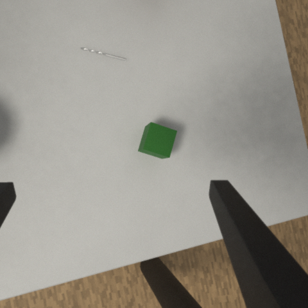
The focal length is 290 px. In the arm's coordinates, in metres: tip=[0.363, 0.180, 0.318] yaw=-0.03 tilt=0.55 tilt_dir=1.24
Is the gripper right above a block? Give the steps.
Block: pixel (157, 140)
Going straight down, the gripper lands at: (93, 177)
Offset right in the image ≈ 0.074 m
Offset up in the image ≈ 0.042 m
Image right, in the arm's axes = (cos(yaw), sin(yaw)) = (cos(-0.03), sin(-0.03)) = (1.000, -0.030)
Image up, in the arm's axes = (-sin(yaw), cos(yaw)) = (0.030, 1.000)
Move = offset right · image right + offset up · image up = 0.074 · (1.000, -0.030) + 0.042 · (0.030, 1.000) = (0.075, 0.040) m
New position = tip + move = (0.363, 0.180) + (0.075, 0.040) = (0.438, 0.220) m
Distance to move = √(0.075² + 0.040²) = 0.085 m
Lined up (within 0.02 m)? 0.085 ≥ 0.02, so no
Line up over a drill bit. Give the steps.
Drill bit: pixel (105, 54)
Going straight down, the gripper lands at: (93, 177)
Offset right in the image ≈ 0.014 m
Offset up in the image ≈ 0.156 m
Image right, in the arm's axes = (cos(yaw), sin(yaw)) = (cos(-0.03), sin(-0.03)) = (1.000, -0.030)
Image up, in the arm's axes = (-sin(yaw), cos(yaw)) = (0.030, 1.000)
Move = offset right · image right + offset up · image up = 0.014 · (1.000, -0.030) + 0.156 · (0.030, 1.000) = (0.019, 0.156) m
New position = tip + move = (0.363, 0.180) + (0.019, 0.156) = (0.382, 0.336) m
Distance to move = √(0.019² + 0.156²) = 0.157 m
Lined up to begin with (within 0.02 m)? 0.157 ≥ 0.02, so no
